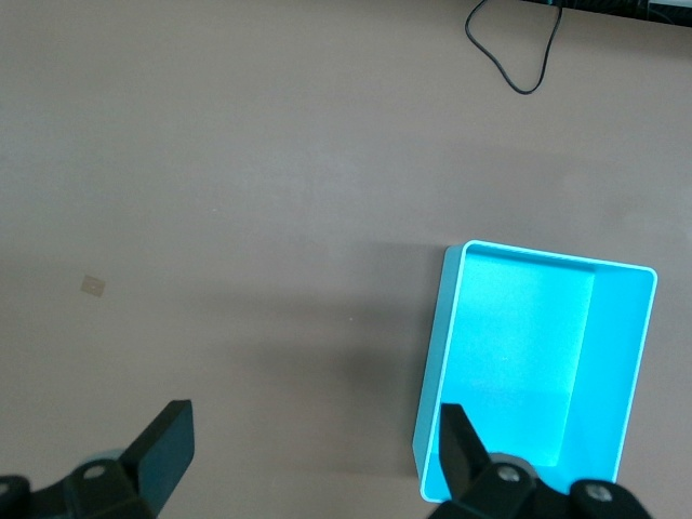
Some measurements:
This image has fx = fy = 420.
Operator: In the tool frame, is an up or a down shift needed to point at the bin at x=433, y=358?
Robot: Shift down.
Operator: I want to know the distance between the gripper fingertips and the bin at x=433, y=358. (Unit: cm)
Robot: I estimate 40.6 centimetres.
